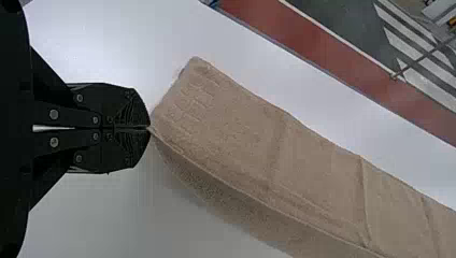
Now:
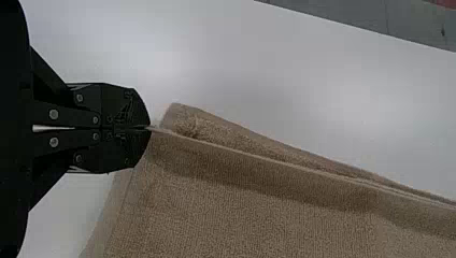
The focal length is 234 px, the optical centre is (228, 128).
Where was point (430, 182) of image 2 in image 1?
[317, 128]
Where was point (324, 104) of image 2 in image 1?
[270, 82]
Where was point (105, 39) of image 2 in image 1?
[154, 15]
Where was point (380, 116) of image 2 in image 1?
[297, 95]
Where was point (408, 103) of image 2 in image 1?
[310, 94]
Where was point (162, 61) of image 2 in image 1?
[187, 37]
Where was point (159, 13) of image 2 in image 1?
[185, 12]
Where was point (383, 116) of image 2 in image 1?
[298, 96]
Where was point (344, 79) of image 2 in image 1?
[281, 74]
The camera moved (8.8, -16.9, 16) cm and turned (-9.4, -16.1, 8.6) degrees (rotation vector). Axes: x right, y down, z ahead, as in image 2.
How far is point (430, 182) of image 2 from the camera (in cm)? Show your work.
Match in image 1: (317, 128)
Lens distortion: small
Without the rotation = (317, 128) rotated by (9.4, 16.1, -8.6) degrees = (402, 64)
Disparity in y = 64 - 182 = -118 px
Pixels from centre = 64 - 128 = -64 px
Depth = (focal length · move down - pixels from centre · move ahead) / disparity = (234 · (-16.9) - (-64) · 16) / (-118) = (-3954.6 - (-1024)) / (-118) = -2930.6 / (-118) = 24.8 cm
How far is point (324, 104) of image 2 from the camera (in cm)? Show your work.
Match in image 1: (270, 82)
Lens distortion: small
Without the rotation = (270, 82) rotated by (9.4, 16.1, -8.6) degrees = (336, 21)
Disparity in y = 21 - 104 = -83 px
Pixels from centre = 21 - 128 = -107 px
Depth = (focal length · move down - pixels from centre · move ahead) / disparity = (234 · (-16.9) - (-107) · 16) / (-83) = (-3954.6 - (-1712)) / (-83) = -2242.6 / (-83) = 27.0 cm
